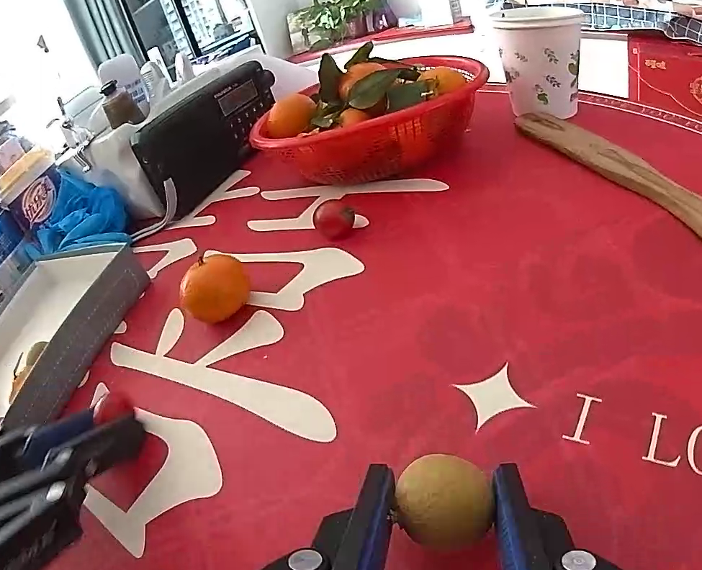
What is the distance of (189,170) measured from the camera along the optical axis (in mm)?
357

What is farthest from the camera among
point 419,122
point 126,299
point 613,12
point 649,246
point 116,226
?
point 613,12

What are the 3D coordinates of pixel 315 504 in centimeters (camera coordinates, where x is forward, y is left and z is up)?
(13.4, 1.4, -7.1)

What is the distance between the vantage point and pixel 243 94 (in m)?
0.393

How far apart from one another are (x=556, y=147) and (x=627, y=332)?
0.154 meters

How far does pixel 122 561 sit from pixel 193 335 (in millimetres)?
122

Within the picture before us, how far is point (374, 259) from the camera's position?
8.76 inches

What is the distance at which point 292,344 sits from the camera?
0.196m

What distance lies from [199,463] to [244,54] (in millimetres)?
413

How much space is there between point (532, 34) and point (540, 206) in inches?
5.47

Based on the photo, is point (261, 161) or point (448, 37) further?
point (448, 37)

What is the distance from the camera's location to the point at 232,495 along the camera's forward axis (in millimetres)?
148

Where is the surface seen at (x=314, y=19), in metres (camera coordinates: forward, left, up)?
(1.740, 0.222, 1.195)

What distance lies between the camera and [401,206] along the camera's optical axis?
0.254 meters

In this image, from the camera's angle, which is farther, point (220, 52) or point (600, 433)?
point (220, 52)

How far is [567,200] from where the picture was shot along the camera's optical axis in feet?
0.696

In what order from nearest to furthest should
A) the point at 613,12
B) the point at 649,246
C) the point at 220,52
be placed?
1. the point at 649,246
2. the point at 613,12
3. the point at 220,52

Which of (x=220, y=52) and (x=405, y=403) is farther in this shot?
(x=220, y=52)

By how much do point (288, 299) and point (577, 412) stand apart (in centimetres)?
14.6

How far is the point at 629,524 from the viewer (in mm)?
92

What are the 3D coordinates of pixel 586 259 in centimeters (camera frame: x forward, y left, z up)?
(17.5, -10.2, 1.4)

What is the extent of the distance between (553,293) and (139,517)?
0.198 meters

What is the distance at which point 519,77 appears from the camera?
0.281 m
